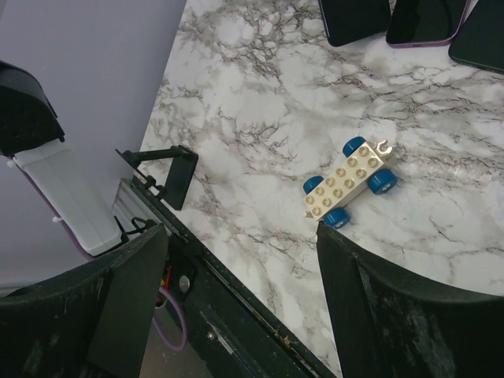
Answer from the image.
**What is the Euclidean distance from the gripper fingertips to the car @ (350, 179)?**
approximately 0.199 meters

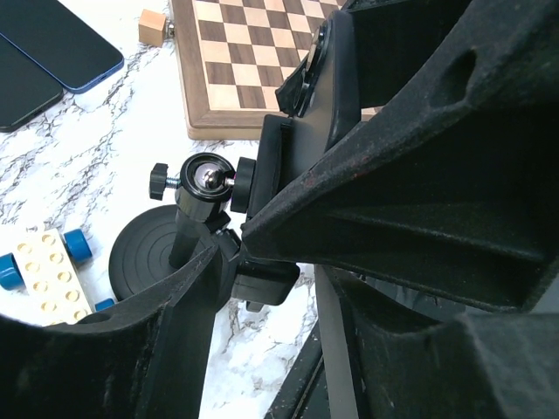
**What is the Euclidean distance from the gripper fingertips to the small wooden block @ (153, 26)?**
approximately 0.339 meters

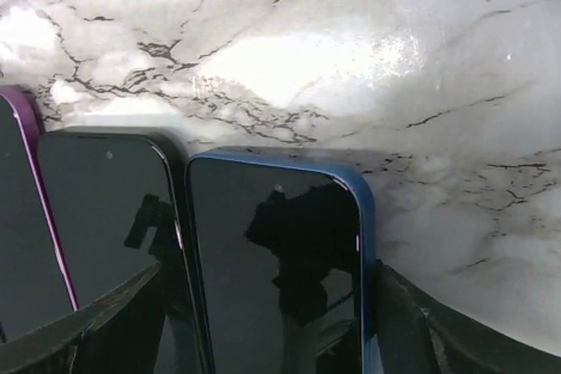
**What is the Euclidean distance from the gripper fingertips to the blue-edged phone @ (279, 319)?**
approximately 0.023 meters

